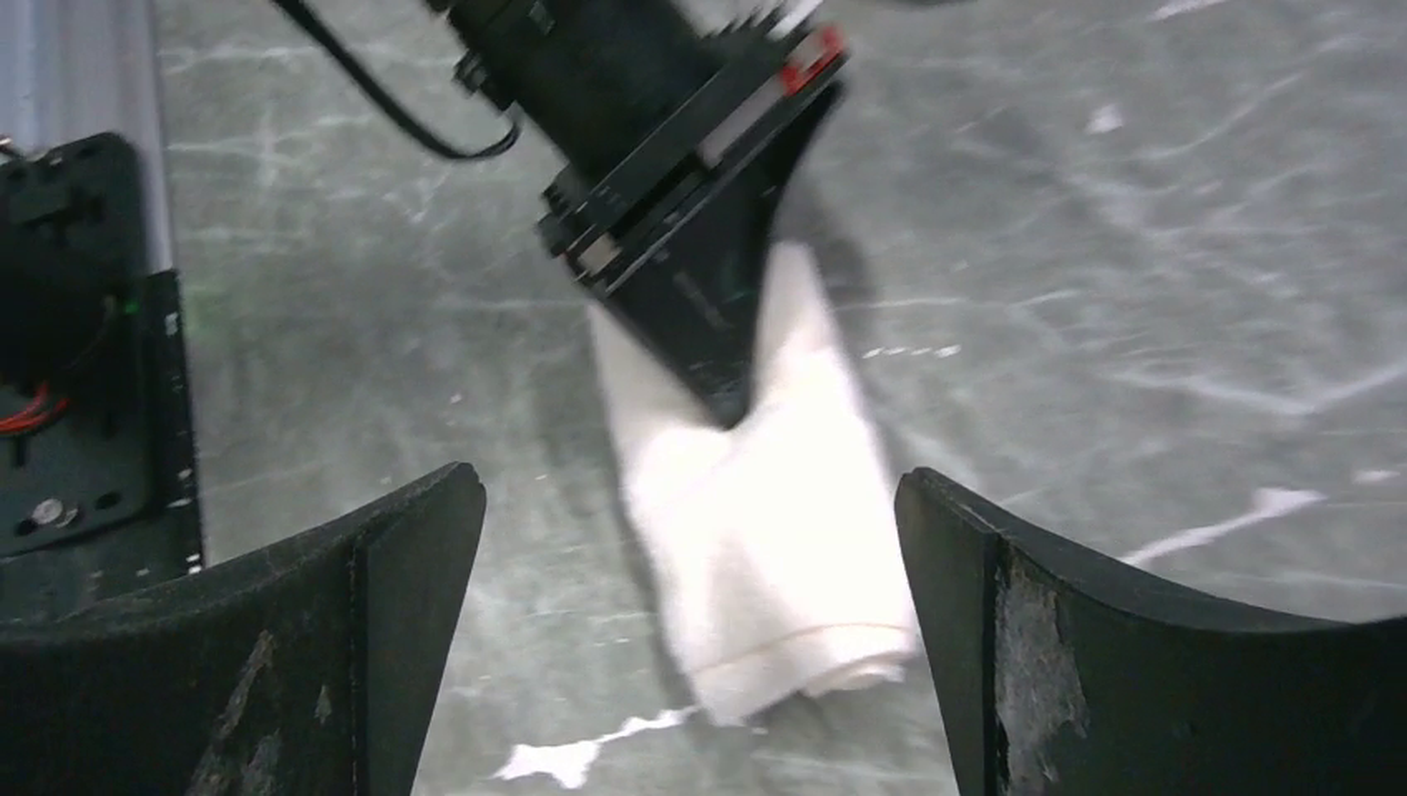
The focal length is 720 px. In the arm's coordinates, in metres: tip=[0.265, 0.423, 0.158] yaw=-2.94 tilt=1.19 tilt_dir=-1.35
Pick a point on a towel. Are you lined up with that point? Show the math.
Towel: pixel (759, 501)
Going straight down, the gripper lands at: (715, 542)
Gap right in the picture ≈ 0.015 m
Gap up in the picture ≈ 0.013 m
Picture right, in the arm's axes = (cos(yaw), sin(yaw)) = (cos(-2.94), sin(-2.94)) = (-0.980, -0.200)
Picture up, in the arm's axes = (-sin(yaw), cos(yaw)) = (0.200, -0.980)
Move = gap right × picture right + gap up × picture up = 0.015 × (-0.980, -0.200) + 0.013 × (0.200, -0.980) = (-0.012, -0.016) m
Goal = tip + move = (0.265, 0.423) + (-0.012, -0.016) = (0.253, 0.407) m
Distance to move = √((-0.012)² + (-0.016)²) = 0.02000 m
Lined up (within 0.02 m)? 0.02000 ≥ 0.02, so no
